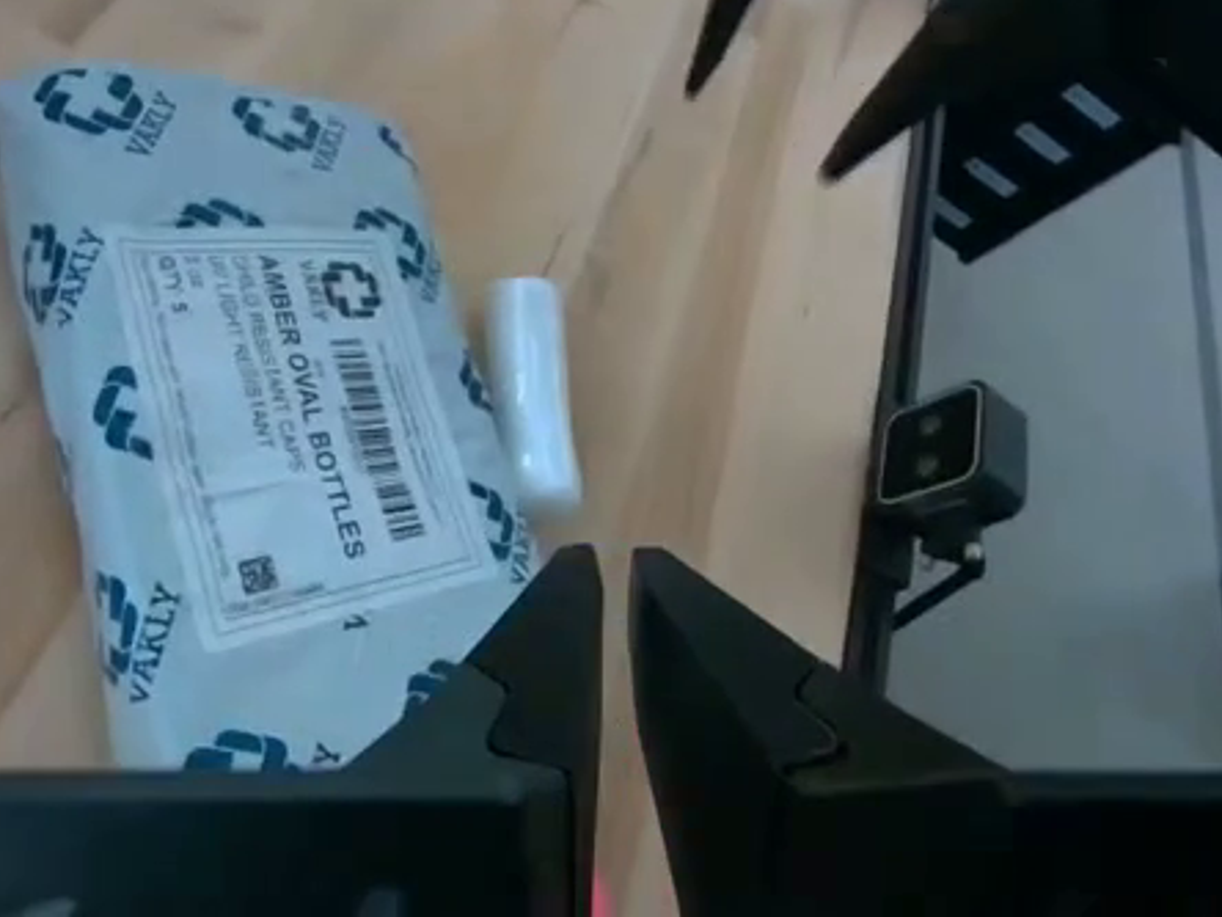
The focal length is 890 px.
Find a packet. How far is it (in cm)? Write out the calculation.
Position in the image: (257, 450)
Endpoints: (60, 444), (469, 359)
Size in the image = sqrt((469 - 60)^2 + (444 - 359)^2) = 418 px
True size: about 10.7 cm
Distance = focal length * true size / size in the image = 890 * 10.7 / 418 = 22.8 cm
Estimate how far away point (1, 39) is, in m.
0.28
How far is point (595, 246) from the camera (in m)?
0.36
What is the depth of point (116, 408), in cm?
20.2
